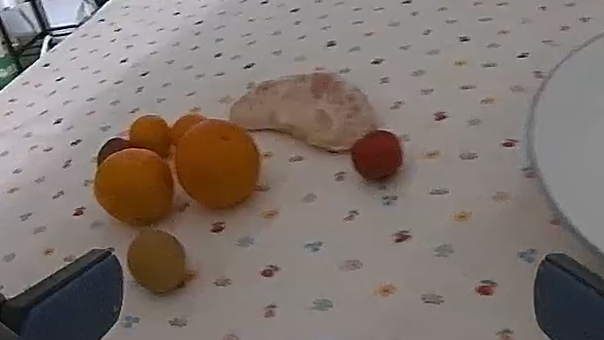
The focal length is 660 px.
Q1. A tray lid slides in from the camera's right side. Which is hidden last: the pomelo wedge or the small yellow-green fruit seen at [158, 260]?
A1. The small yellow-green fruit.

Q2. If a laser pointer held at the pomelo wedge put its dot on the small yellow-green fruit seen at [158, 260], in which direction across the image was it shining, right or left?
A2. Left.

Q3. If you rotated this photo by 180 degrees, would the pomelo wedge be the higher of the two, compared with the small yellow-green fruit seen at [158, 260]?
A3. No.

